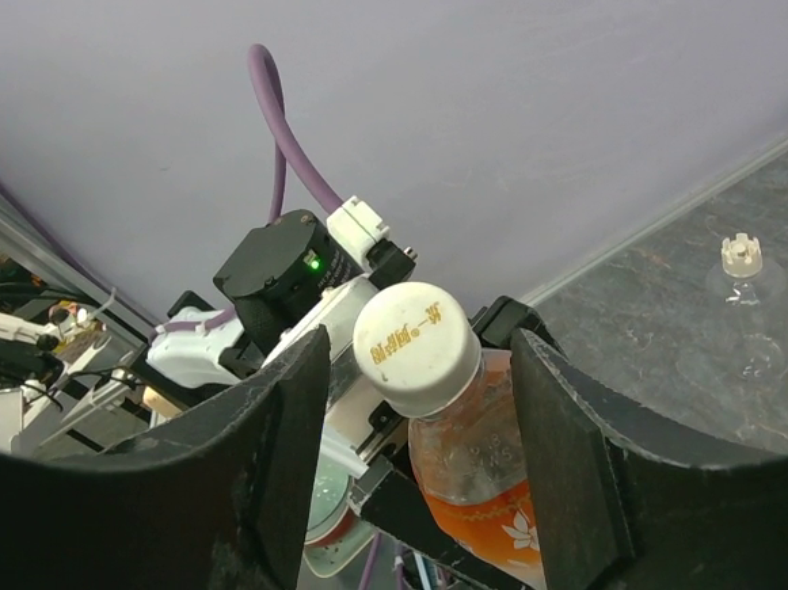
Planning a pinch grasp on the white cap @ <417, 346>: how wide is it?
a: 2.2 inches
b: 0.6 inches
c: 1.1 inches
c
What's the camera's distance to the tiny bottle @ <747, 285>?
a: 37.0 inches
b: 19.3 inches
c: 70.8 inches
b
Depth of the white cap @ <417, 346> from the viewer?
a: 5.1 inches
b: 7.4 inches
a
